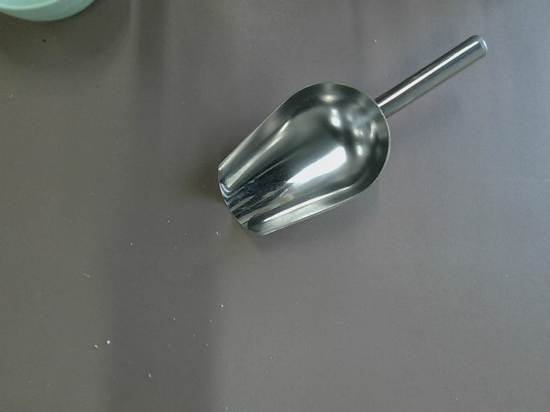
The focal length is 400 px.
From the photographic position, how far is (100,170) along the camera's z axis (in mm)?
350

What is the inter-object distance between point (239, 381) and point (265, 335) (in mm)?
45

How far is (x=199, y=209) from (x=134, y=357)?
0.138 m

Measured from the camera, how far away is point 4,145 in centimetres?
35.0

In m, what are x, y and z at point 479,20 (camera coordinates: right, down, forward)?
(0.185, -0.169, 0.362)

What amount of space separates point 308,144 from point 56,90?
231 millimetres

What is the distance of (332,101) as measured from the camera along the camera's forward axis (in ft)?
1.046

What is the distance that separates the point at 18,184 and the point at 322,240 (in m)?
0.272

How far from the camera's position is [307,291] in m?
0.345

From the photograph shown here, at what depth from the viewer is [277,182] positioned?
0.328 meters

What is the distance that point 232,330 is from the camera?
1.121ft

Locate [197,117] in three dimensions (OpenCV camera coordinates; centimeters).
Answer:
(-7.0, -7.8, 35.4)

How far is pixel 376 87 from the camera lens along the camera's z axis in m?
0.357

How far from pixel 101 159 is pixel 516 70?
0.381 m

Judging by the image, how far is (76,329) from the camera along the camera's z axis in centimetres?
34.1

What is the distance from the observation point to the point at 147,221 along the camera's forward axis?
1.139ft

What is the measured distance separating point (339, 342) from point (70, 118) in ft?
1.010

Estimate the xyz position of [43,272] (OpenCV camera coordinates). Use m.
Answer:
(-0.201, 0.059, 0.344)
